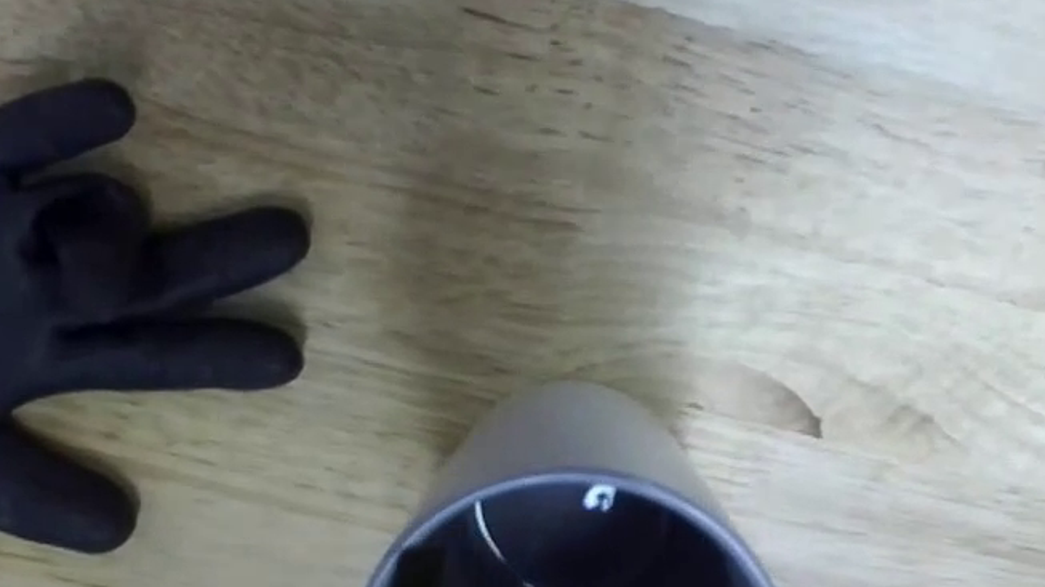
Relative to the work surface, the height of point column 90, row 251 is 2.2 cm.
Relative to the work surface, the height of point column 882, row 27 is 0.0 cm.
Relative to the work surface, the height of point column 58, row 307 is 1.8 cm.
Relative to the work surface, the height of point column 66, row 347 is 1.6 cm.
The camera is 33.1 cm above the work surface.
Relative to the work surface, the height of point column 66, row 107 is 2.4 cm.
